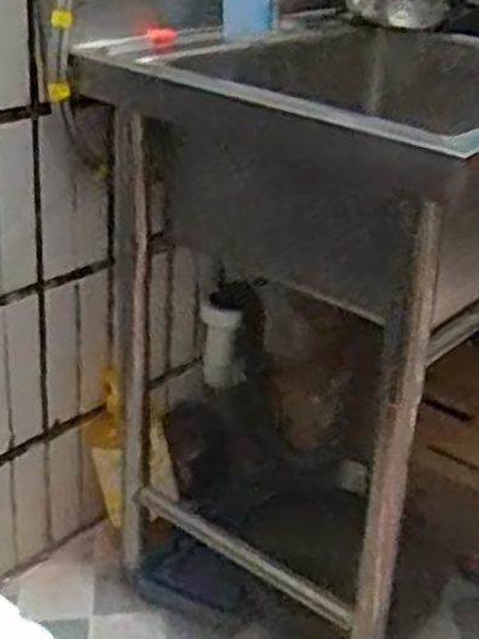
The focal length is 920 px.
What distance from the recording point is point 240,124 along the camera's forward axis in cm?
114.2

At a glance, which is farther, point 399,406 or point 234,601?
point 234,601

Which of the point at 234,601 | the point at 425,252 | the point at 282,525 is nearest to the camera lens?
the point at 425,252

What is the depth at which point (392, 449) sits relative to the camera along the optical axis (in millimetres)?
1033

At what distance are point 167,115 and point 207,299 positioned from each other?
1.652ft

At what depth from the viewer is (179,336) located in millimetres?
1651

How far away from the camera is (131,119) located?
1192 mm

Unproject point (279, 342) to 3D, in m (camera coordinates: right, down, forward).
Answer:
(0.075, 0.043, 1.699)

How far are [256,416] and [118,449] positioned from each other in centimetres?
26.6

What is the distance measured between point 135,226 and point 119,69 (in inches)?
8.23

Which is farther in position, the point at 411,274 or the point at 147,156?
the point at 147,156

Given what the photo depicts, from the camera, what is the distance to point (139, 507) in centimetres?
143.1

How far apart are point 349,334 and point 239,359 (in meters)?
0.20

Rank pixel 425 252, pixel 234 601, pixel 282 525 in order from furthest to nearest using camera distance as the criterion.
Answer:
1. pixel 282 525
2. pixel 234 601
3. pixel 425 252

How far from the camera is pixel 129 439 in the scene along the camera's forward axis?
140.2 centimetres

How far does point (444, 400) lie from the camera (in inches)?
63.79

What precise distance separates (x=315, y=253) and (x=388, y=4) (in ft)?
1.99

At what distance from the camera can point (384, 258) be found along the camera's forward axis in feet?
3.33

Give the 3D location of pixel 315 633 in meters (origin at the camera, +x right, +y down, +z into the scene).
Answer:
(0.105, 0.430, 1.277)

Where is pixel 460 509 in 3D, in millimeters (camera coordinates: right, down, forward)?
(344, 295, 1429)

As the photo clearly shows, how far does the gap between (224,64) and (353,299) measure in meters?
0.44

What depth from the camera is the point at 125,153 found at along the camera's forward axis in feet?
3.95

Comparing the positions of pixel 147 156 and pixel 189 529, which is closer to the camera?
pixel 147 156
